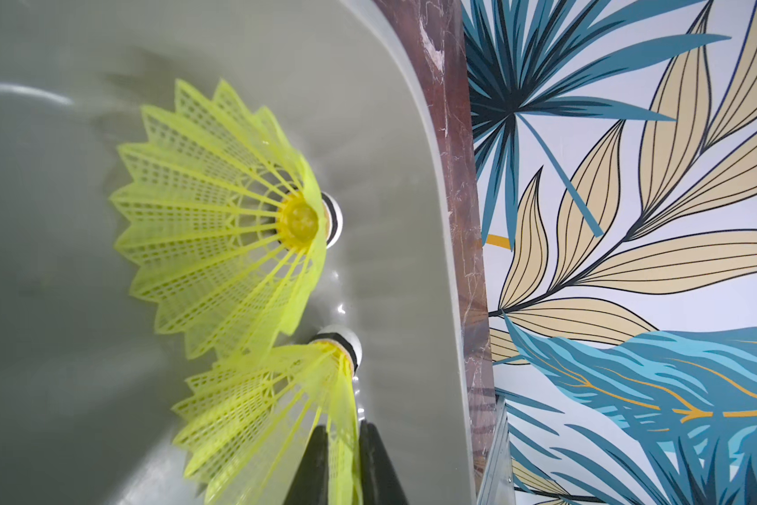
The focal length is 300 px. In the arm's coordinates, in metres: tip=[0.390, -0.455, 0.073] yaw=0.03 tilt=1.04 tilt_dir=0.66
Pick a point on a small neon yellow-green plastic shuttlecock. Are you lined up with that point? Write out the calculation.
Small neon yellow-green plastic shuttlecock: pixel (253, 411)
Spot straight below the gripper: (261, 406)
Gap right in the picture: about -0.002 m
Gap up in the picture: about -0.002 m
Picture right, in the arm's axes = (cos(yaw), sin(yaw)) = (cos(0.03), sin(0.03)) = (1.000, 0.030)
Picture up, in the arm's axes = (-sin(yaw), cos(yaw)) = (-0.030, 1.000)
Move = gap right * picture right + gap up * picture up = -0.002 * (1.000, 0.030) + (-0.002) * (-0.030, 1.000) = (-0.002, -0.002) m
Goal = tip + move = (0.390, -0.455) + (-0.002, -0.002) = (0.388, -0.457) m
Length of the move = sqrt((-0.002)^2 + (-0.002)^2) = 0.003 m
Lined up (within 0.02 m)? 0.003 < 0.02, so yes
